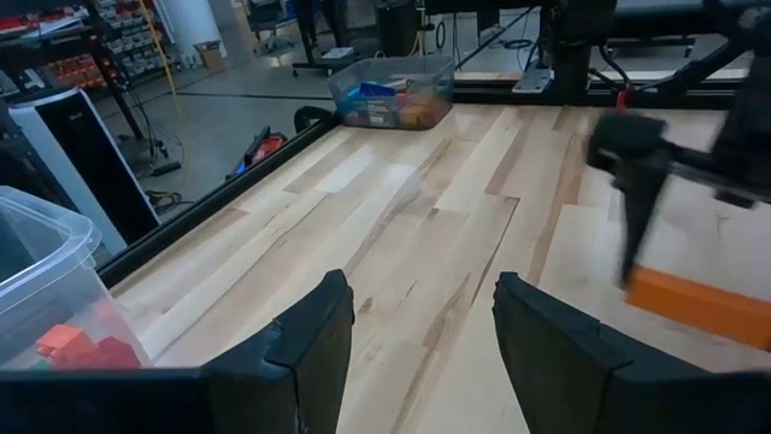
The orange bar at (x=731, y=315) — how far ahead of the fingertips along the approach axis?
9.2 centimeters

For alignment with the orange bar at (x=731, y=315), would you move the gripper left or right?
right

